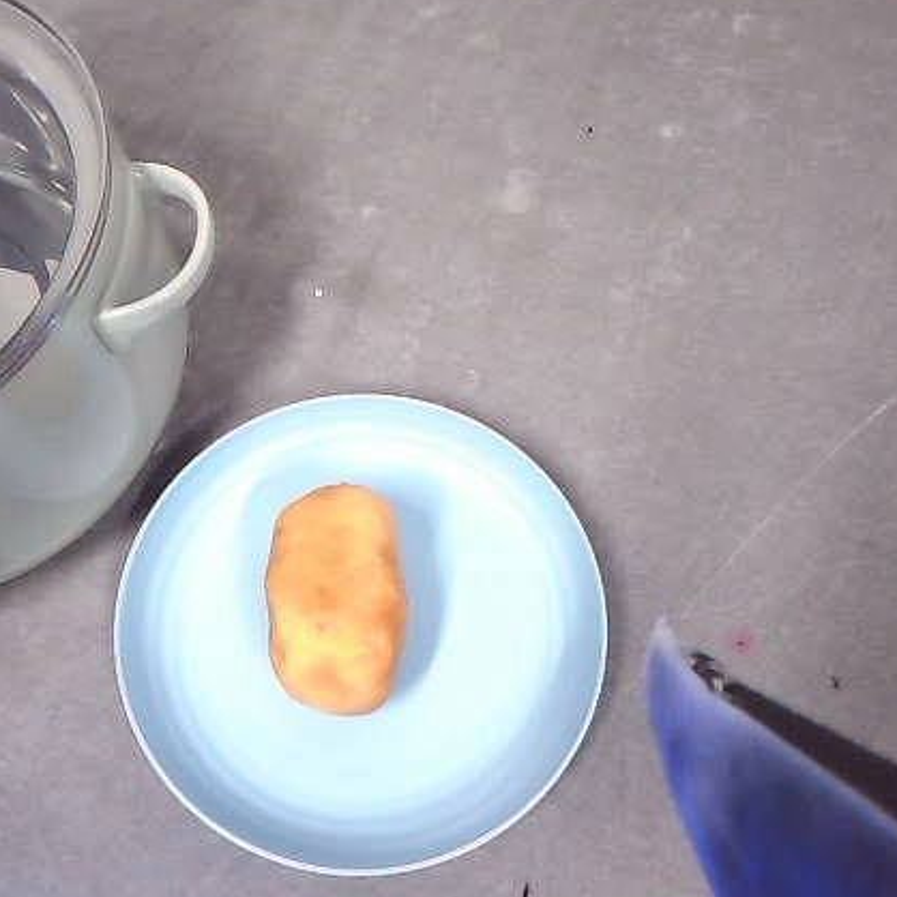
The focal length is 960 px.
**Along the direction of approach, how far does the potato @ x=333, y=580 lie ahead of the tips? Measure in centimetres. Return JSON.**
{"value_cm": 21.4}

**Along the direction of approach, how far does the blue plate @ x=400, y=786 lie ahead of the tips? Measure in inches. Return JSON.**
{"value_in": 7.9}

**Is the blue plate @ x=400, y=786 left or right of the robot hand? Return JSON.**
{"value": "right"}

